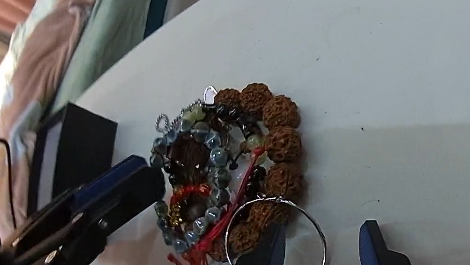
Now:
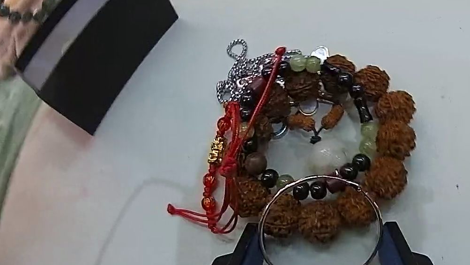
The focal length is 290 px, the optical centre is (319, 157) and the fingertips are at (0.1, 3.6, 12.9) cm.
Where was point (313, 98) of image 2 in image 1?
[218, 133]
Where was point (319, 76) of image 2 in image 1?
[214, 117]
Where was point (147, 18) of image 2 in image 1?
[94, 140]
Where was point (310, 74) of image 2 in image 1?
[204, 121]
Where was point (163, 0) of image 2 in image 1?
[97, 119]
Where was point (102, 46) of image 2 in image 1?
[74, 182]
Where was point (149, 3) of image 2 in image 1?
[89, 129]
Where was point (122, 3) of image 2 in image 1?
[70, 141]
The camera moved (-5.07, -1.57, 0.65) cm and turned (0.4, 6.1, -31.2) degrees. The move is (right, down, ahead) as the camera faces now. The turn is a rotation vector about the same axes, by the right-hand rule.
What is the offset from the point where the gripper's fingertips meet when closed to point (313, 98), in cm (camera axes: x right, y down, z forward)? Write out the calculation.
Match in image 1: (218, 133)
Lens distortion: small
With the camera's turn undone = (218, 133) rotated by (-0.4, -6.1, 31.2) degrees = (212, 75)
Shift in x = 212 − 313 = -101 px
Pixels from centre = 212 − 319 = -107 px
Depth = (focal length × move right − pixels from centre × move ahead) ÷ shift = (290 × (-5.07) − (-107) × 0.65) ÷ (-101) = (-1470.3 − (-69.55)) ÷ (-101) = -1400.75 ÷ (-101) = 13.9 cm
Right of the camera = (x − centre x) × depth ÷ focal length = (313 − 319) × 13.9 ÷ 290 = -0.3 cm
Down from the camera = (y − centre y) × depth ÷ focal length = (98 − 157) × 13.9 ÷ 290 = -2.8 cm
Offset = (right, down, depth) − fingertips = (-0.3, -2.8, 13.9) − (0.1, 3.6, 12.9) = (-0.4, -6.4, 1.0) cm
Between the fingers? no
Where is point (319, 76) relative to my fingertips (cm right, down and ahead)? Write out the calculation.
Match in image 1: (214, 117)
Lens distortion: small
With the camera's turn undone = (214, 117) rotated by (-0.4, -6.1, 31.2) degrees = (217, 59)
Shift in x = 217 − 319 = -102 px
Pixels from centre = 217 − 319 = -102 px
Depth = (focal length × move right − pixels from centre × move ahead) ÷ shift = (290 × (-5.07) − (-102) × 0.65) ÷ (-102) = (-1470.3 − (-66.3)) ÷ (-102) = -1404 ÷ (-102) = 13.8 cm
Right of the camera = (x − centre x) × depth ÷ focal length = (319 − 319) × 13.8 ÷ 290 = 0.0 cm
Down from the camera = (y − centre y) × depth ÷ focal length = (76 − 157) × 13.8 ÷ 290 = -3.9 cm
Offset = (right, down, depth) − fingertips = (0.0, -3.9, 13.8) − (0.1, 3.6, 12.9) = (-0.1, -7.5, 0.9) cm
Between the fingers? no
